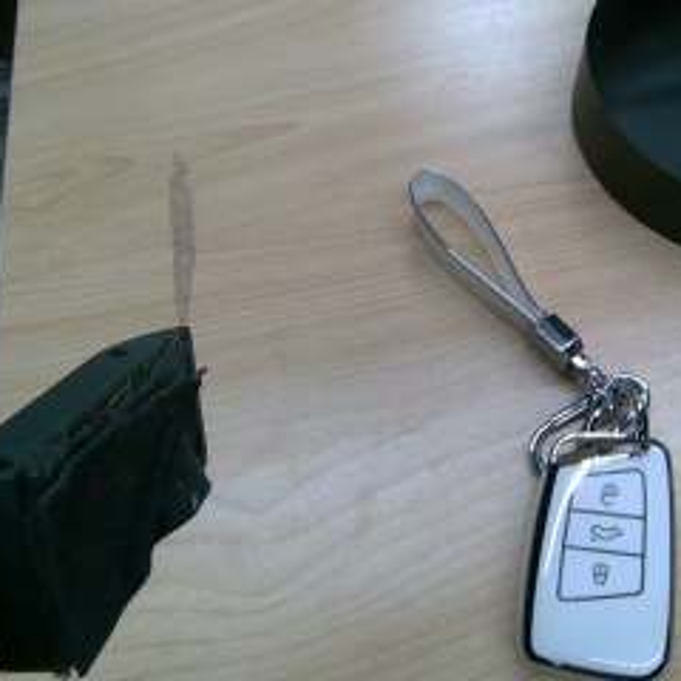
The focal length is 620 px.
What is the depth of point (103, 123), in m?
0.272
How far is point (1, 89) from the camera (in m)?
1.186
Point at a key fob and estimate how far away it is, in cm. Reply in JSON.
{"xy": [600, 568], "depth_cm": 16.8}
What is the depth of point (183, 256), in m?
0.240
